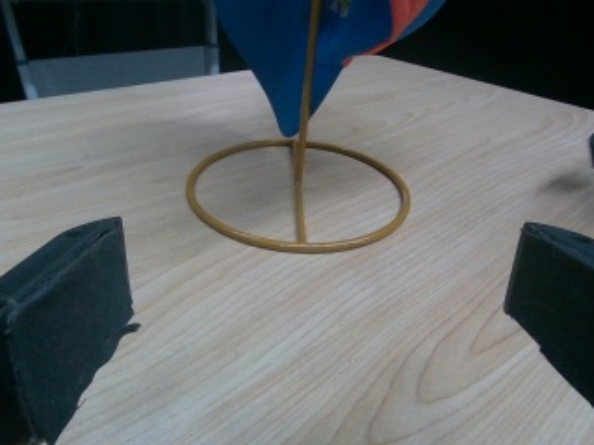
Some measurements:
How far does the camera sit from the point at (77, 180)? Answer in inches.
11.3
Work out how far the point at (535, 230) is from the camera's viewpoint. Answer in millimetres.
83
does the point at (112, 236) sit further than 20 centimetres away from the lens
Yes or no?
no
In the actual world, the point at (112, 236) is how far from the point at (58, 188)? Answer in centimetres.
23.4
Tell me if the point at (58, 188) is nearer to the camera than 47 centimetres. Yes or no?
yes
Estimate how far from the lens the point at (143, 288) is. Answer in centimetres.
20.0
